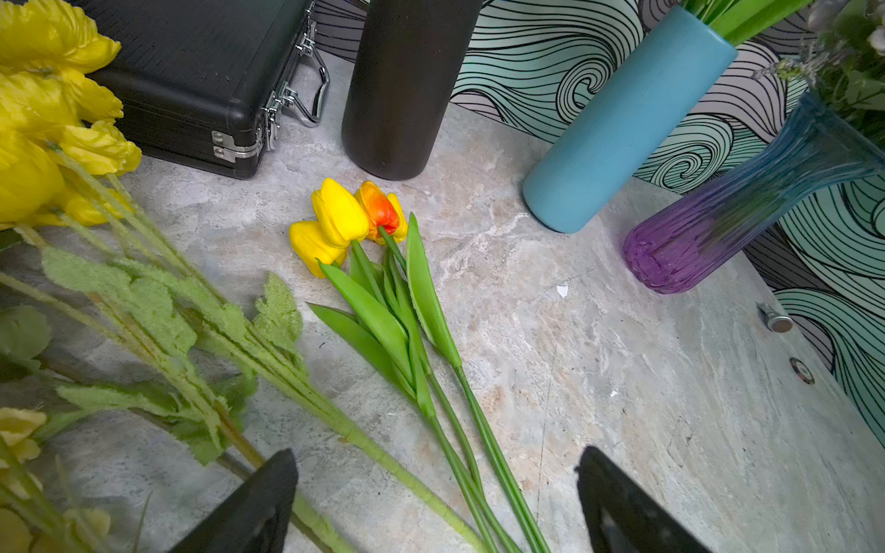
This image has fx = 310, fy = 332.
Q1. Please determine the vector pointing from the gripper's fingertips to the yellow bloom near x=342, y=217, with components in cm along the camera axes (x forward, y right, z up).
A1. (12.4, -6.7, 9.3)

